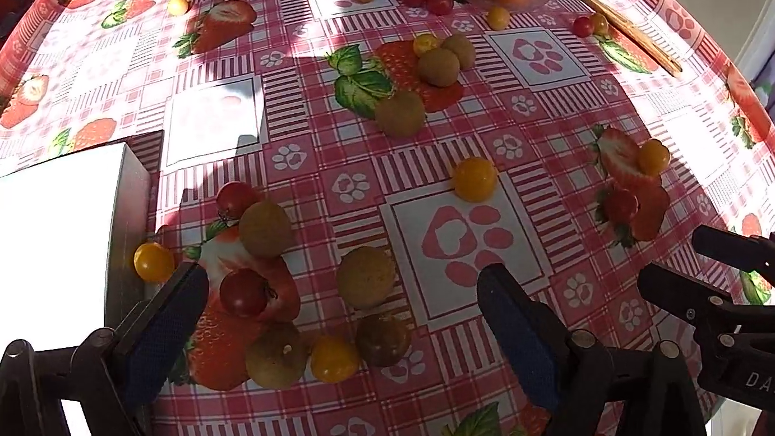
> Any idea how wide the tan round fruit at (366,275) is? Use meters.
0.026 meters
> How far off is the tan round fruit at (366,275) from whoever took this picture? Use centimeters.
13.6 centimeters
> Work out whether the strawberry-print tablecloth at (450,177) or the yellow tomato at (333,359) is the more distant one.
the strawberry-print tablecloth
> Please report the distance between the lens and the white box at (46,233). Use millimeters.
137 millimeters
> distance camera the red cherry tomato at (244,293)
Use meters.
0.137 meters
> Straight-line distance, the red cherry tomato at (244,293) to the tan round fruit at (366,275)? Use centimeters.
5.3 centimeters
